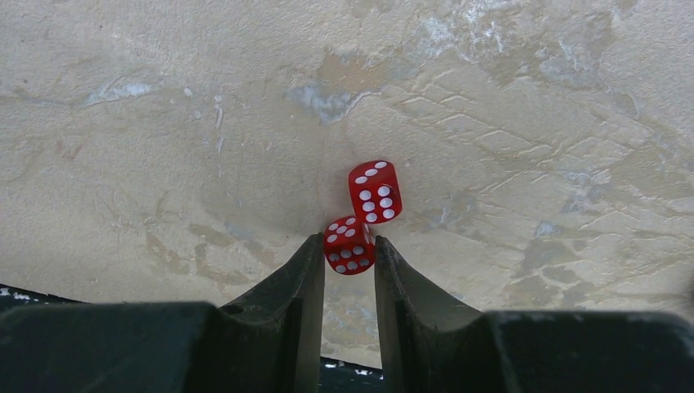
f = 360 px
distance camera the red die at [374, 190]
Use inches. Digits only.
4.9
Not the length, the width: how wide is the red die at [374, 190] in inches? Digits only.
0.7
